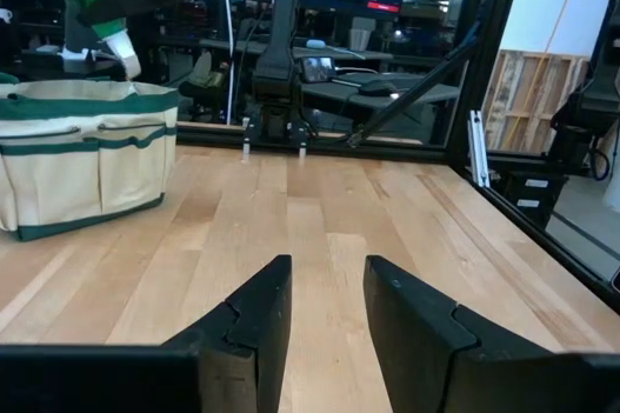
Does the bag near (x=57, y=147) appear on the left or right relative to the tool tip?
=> Horizontally, the bag near (x=57, y=147) is offset from the gripper to the left.
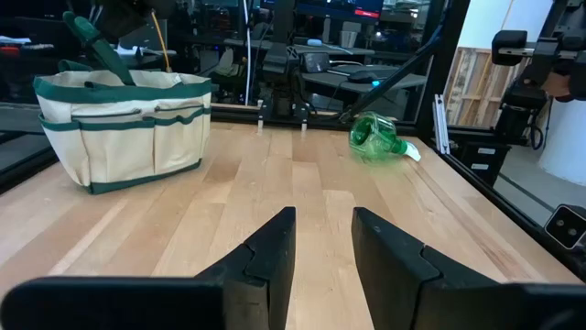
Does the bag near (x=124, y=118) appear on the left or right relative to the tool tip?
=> Horizontally, the bag near (x=124, y=118) is offset from the gripper to the left.
